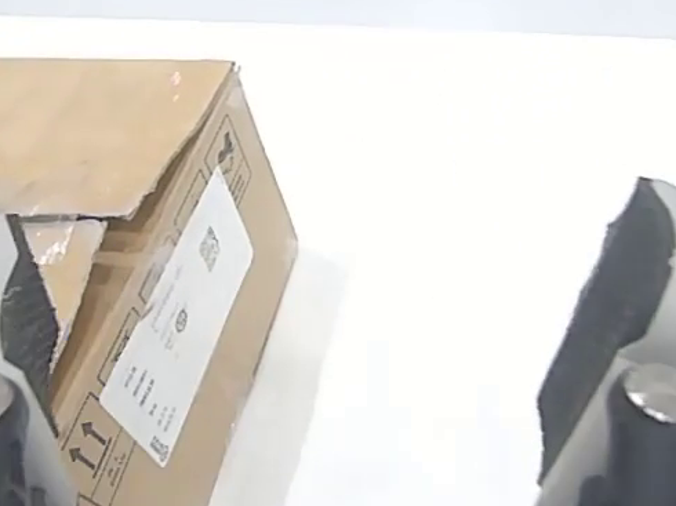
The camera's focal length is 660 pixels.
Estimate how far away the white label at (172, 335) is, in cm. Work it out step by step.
True size ≈ 12.7 cm
Edges: (131, 436), (231, 194)
Size in pixels = √((231 − 131)² + (436 − 194)²) = 262 px
Depth = focal length × true size / size in pixels = 660 × 12.7 / 262 = 32.0 cm
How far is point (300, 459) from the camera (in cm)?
37.5
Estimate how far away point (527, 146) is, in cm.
48.9
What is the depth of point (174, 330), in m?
0.308
